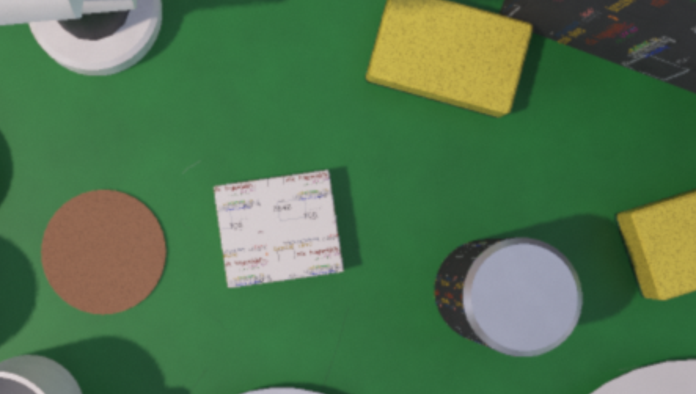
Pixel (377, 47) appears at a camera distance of 77.5 cm.
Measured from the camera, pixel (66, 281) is 77.1 cm away.
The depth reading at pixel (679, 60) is 76.2 cm.
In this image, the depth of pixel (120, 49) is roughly 75.2 cm.
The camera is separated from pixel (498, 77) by 78.1 cm.
